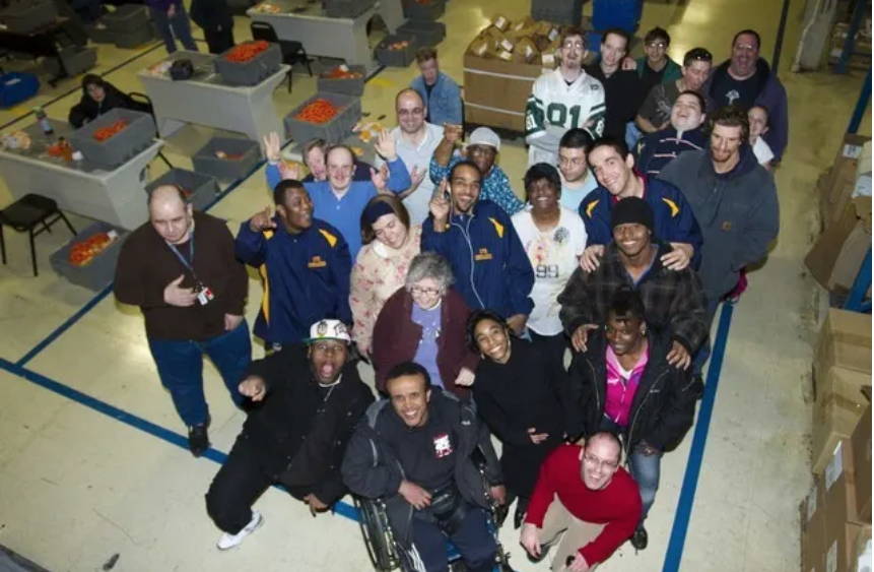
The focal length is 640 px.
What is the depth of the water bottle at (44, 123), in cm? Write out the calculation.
Edge pixels: (36, 109), (51, 134)
Actual size: about 31.2 cm
Apparent size = sqrt((51 - 36)^2 + (134 - 109)^2) = 29 px
Distance = focal length * actual size / apparent size = 640 * 31.2 / 29 = 688.6 cm
